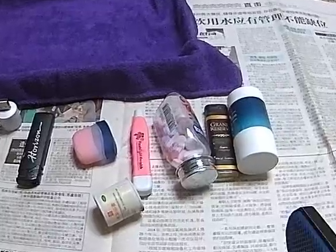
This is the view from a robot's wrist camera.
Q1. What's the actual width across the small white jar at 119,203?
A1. Around 32 mm, I'd say.

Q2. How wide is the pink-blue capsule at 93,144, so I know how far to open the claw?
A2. Best guess: 39 mm.

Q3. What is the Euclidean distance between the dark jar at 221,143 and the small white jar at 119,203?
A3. About 108 mm apart.

